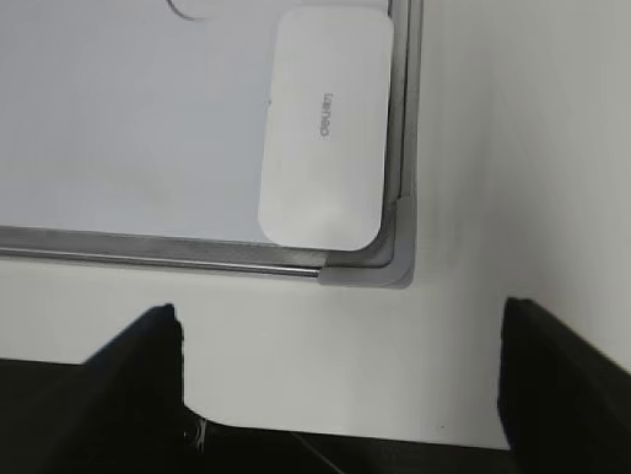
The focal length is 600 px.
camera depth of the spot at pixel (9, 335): 33.9 cm
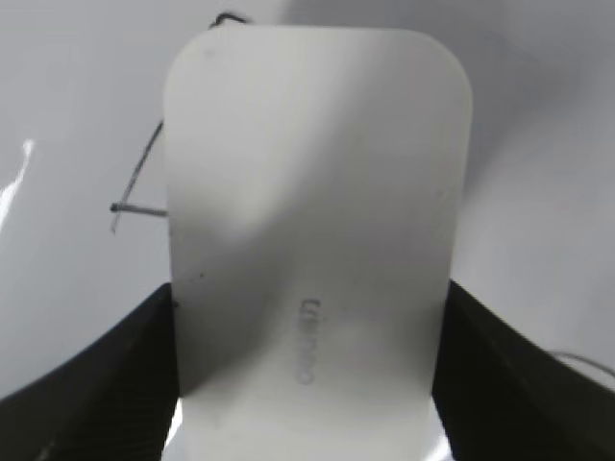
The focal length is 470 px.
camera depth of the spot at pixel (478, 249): 18.4 cm
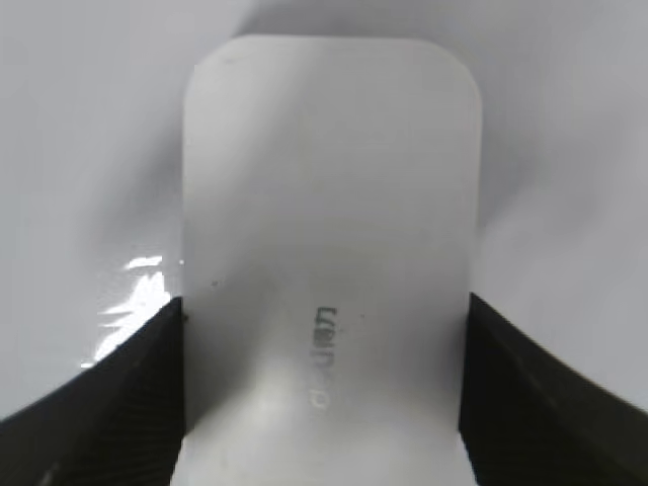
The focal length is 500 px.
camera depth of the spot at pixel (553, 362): 8.7 cm
